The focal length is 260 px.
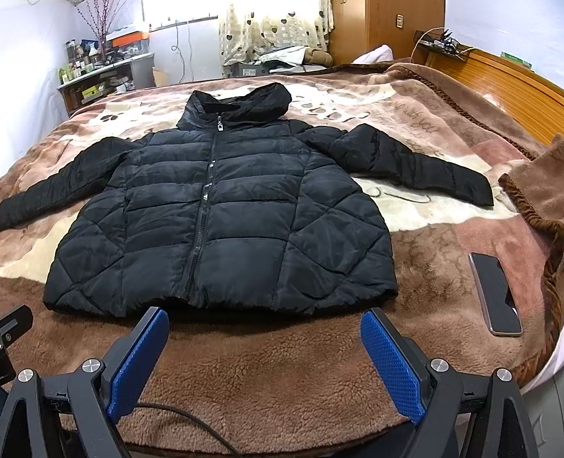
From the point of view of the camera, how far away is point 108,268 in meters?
0.295

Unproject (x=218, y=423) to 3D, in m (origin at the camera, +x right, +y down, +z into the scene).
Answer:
(-0.054, 0.174, 0.181)

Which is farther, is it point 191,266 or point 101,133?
point 101,133

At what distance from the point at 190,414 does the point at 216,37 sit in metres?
2.295

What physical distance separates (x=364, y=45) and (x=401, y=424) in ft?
5.340

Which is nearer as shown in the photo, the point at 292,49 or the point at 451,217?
the point at 451,217

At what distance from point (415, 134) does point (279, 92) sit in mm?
407

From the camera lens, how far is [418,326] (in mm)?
251

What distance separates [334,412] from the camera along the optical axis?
0.190 meters

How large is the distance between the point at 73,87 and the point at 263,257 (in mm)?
2254

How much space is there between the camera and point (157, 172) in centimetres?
44.4

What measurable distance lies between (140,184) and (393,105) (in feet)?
2.795

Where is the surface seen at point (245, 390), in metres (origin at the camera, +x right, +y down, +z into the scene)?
(-0.031, 0.149, 0.205)

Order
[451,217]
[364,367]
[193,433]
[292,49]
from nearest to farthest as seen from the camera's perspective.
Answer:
[193,433]
[364,367]
[451,217]
[292,49]

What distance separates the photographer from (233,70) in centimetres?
177.6

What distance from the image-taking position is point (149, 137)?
1.850 feet

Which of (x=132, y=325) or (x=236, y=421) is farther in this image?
(x=132, y=325)

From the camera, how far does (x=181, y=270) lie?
272mm

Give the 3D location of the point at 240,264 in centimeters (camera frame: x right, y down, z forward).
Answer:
(-4.6, 4.0, 28.6)

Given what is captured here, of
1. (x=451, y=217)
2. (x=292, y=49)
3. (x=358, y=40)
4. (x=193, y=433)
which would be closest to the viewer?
(x=193, y=433)

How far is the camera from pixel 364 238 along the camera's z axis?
33.0cm

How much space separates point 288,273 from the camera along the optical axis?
0.943 ft

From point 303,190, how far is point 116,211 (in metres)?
0.309
